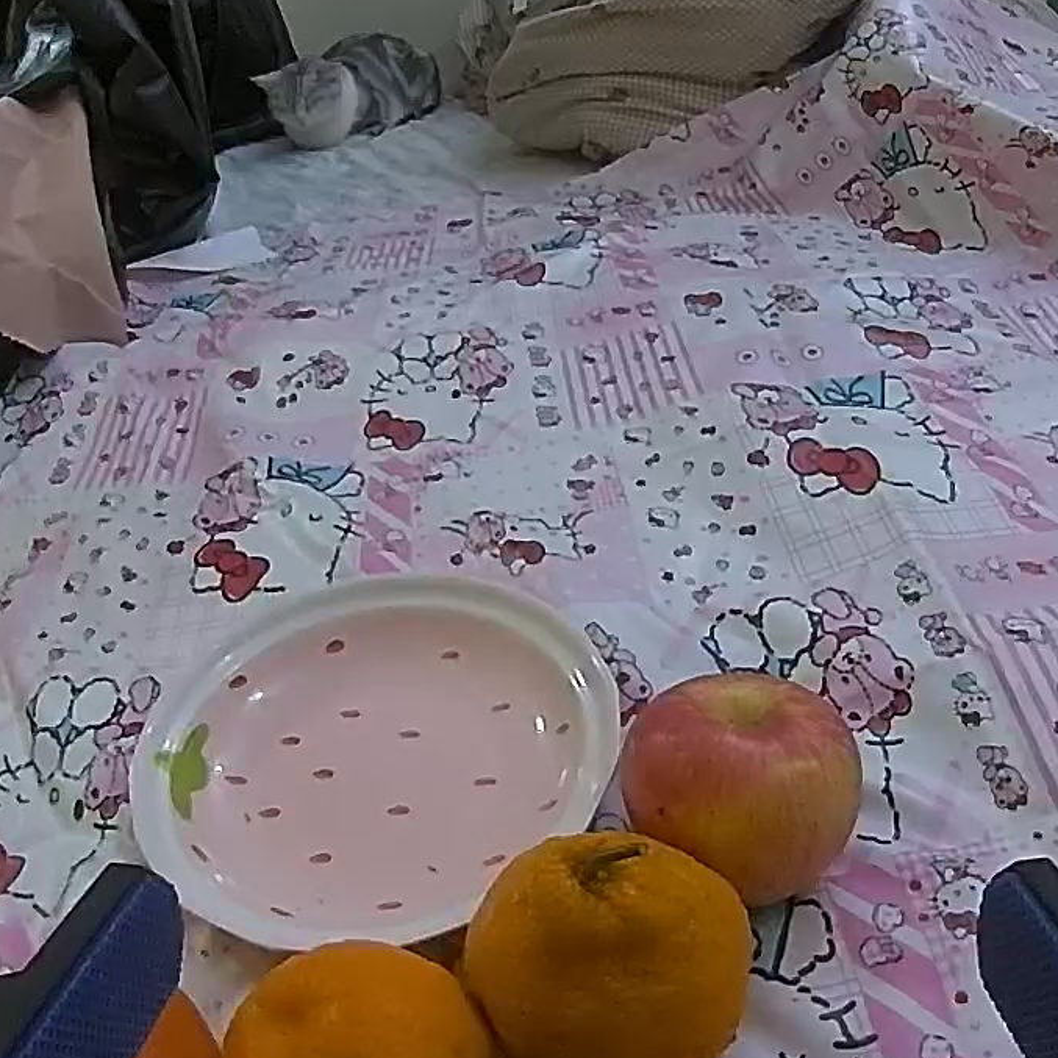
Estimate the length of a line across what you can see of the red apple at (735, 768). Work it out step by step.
True size ≈ 8.2 cm
Edges: (644, 708), (846, 841)
Size in the image = √((846 - 644)² + (841 - 708)²) = 242 px
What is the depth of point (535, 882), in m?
0.244
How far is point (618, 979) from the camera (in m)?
0.237
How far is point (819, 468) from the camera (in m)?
0.494
